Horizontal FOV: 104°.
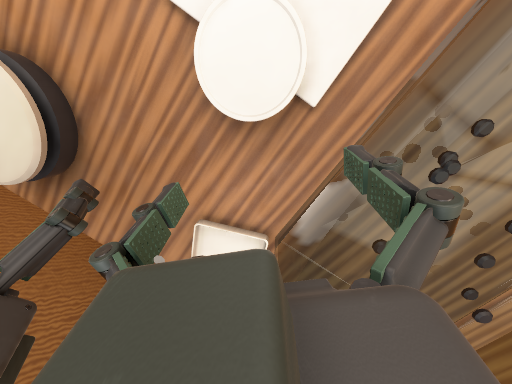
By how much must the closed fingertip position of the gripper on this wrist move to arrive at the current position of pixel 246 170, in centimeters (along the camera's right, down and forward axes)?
(-1.7, -2.0, 12.4)

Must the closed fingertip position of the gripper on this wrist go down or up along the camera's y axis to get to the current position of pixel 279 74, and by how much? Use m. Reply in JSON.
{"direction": "up", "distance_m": 0.112}

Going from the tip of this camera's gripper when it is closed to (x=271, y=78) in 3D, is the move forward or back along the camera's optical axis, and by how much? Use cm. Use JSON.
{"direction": "forward", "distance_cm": 4.3}

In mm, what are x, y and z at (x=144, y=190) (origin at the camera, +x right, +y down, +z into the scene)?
(-180, -2, 326)

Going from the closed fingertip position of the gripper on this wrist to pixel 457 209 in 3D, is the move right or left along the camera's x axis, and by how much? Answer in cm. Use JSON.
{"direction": "right", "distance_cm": 7.8}

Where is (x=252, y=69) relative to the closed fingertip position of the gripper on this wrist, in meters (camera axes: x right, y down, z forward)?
(-0.007, -0.118, 0.042)

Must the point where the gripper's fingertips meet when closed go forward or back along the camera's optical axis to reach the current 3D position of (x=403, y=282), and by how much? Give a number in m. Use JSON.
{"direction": "back", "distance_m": 0.105}

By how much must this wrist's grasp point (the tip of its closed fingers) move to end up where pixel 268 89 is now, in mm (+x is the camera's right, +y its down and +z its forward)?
(11, -100, 48)

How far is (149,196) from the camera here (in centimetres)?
32.9

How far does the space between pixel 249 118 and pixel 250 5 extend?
10.1 cm

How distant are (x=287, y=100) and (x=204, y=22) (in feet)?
0.369

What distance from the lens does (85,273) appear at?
1063mm

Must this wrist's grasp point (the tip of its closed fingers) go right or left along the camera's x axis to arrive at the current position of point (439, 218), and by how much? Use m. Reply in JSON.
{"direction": "right", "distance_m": 0.074}

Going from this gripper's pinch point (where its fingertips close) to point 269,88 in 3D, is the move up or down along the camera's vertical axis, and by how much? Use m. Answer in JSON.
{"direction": "up", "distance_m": 0.101}

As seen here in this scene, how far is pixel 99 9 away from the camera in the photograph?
0.247m

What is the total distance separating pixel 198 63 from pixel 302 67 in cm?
11.2

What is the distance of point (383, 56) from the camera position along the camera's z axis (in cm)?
23.2

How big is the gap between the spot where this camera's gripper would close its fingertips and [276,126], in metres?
0.127

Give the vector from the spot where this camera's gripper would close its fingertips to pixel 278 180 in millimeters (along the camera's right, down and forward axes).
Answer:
(30, -5, 124)

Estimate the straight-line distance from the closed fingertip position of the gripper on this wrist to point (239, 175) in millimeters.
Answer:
131
